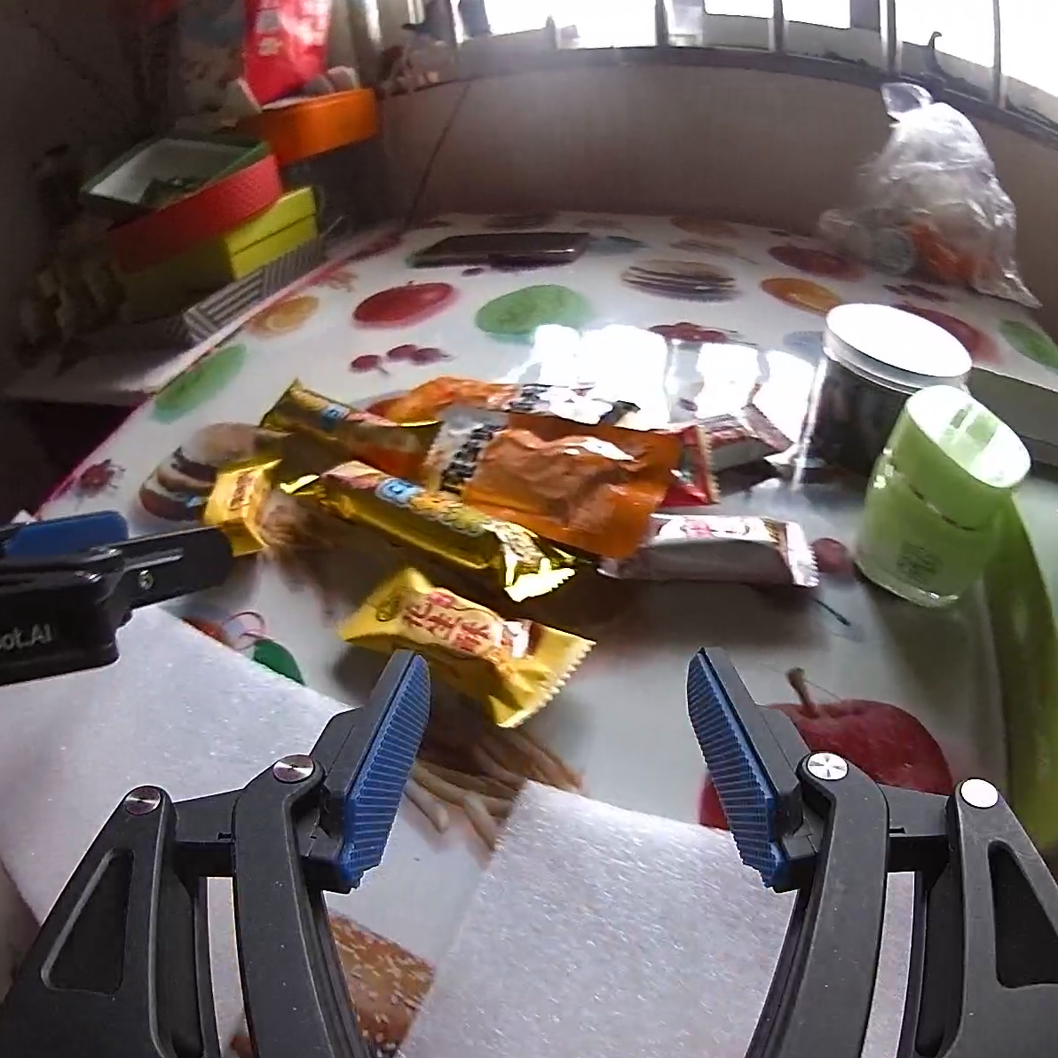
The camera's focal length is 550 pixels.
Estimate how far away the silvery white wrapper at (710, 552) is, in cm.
18.9
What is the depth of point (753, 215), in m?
0.55
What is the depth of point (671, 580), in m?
0.19
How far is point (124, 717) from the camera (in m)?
0.15
